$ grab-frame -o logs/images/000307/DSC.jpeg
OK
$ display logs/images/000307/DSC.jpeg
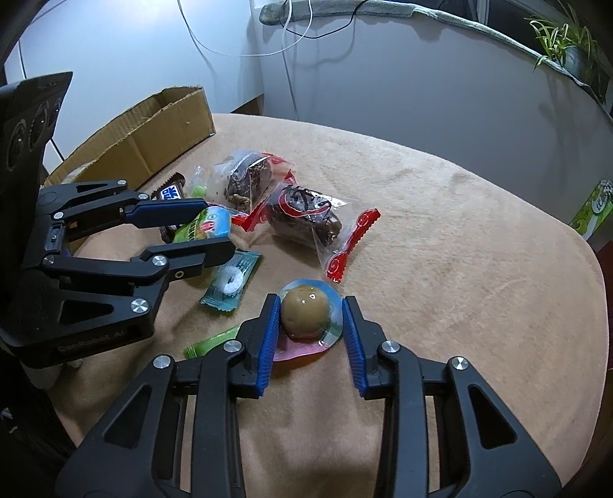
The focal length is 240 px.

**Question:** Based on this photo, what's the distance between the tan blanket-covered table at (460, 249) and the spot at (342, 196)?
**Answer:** 9.9 centimetres

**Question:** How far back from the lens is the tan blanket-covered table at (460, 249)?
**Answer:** 14.5 centimetres

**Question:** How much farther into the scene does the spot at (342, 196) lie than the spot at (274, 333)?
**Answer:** 8.2 centimetres

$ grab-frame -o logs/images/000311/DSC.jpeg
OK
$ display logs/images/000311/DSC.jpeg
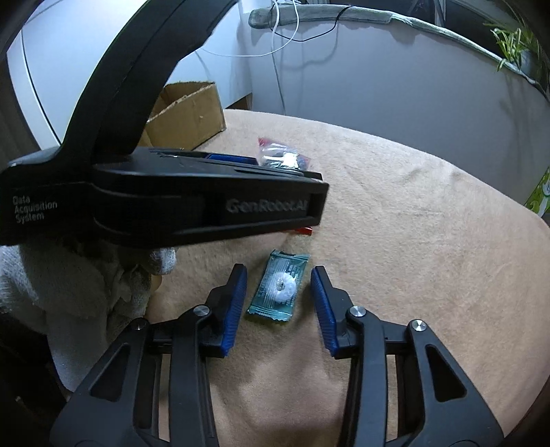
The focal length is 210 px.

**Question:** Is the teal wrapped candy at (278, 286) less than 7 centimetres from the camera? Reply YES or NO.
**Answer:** NO

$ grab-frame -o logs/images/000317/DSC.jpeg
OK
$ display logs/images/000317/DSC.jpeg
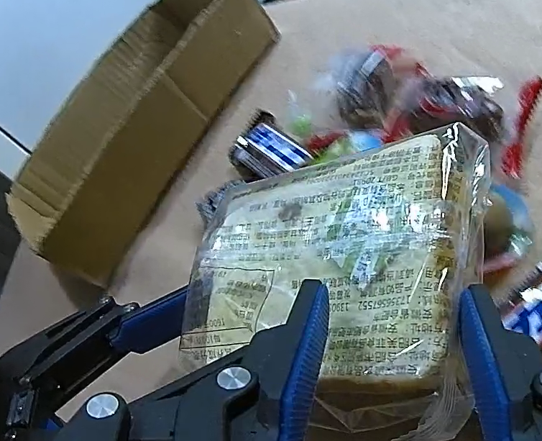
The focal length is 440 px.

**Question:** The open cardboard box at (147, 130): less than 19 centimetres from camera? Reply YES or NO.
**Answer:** NO

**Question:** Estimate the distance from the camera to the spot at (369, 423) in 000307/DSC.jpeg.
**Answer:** 9.0 centimetres

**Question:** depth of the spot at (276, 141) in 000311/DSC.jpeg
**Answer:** 21.9 centimetres

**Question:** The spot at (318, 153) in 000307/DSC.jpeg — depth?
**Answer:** 21.4 centimetres

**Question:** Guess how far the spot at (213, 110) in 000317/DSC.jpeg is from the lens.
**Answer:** 33.1 centimetres

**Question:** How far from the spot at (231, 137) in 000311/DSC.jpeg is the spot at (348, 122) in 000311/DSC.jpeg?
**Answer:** 49.2 centimetres

